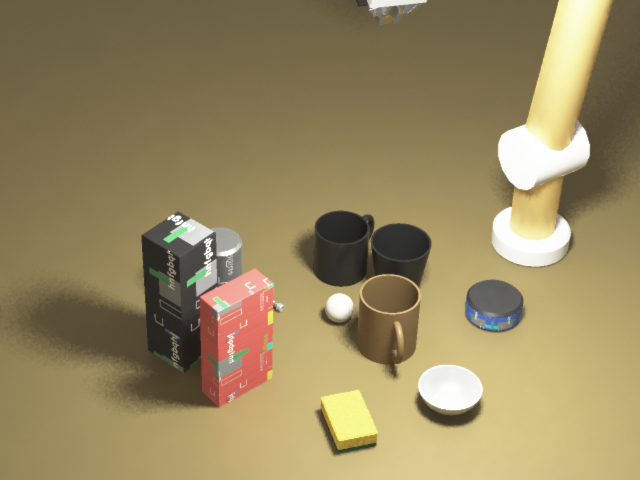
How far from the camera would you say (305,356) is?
2152 millimetres

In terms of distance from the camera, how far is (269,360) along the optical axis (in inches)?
82.22

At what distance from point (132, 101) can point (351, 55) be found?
0.430 metres

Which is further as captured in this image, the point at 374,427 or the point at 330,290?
the point at 330,290

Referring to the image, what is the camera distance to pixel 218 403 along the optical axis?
2063mm

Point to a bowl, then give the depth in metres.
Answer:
[450,389], 2.101 metres

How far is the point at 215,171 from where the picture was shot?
8.189 feet

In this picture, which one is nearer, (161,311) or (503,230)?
(161,311)

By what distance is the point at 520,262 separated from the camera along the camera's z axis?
232.0 cm

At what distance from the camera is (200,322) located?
78.97 inches

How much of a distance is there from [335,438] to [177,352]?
266 mm

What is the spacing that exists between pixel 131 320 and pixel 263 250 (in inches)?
10.06

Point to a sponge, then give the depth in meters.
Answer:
(348,421), 2.015 meters

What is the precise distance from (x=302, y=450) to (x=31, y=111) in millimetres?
932

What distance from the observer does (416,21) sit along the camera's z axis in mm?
2899

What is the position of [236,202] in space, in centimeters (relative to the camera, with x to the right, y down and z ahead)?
(-13.7, -6.1, 243.1)

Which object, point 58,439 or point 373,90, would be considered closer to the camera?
point 58,439

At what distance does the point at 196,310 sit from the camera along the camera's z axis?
6.797 feet

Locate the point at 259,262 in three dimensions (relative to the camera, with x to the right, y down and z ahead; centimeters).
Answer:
(-9.4, 3.5, 231.4)
